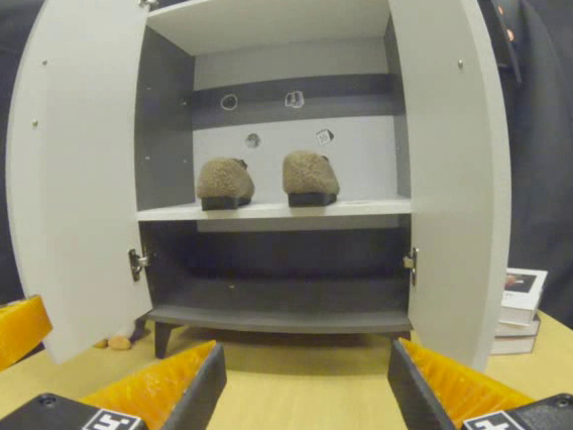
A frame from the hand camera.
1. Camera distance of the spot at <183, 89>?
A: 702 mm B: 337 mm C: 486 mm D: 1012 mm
A: 702 mm
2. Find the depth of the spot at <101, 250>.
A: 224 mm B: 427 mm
B: 427 mm
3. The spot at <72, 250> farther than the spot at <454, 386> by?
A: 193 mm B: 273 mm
B: 273 mm
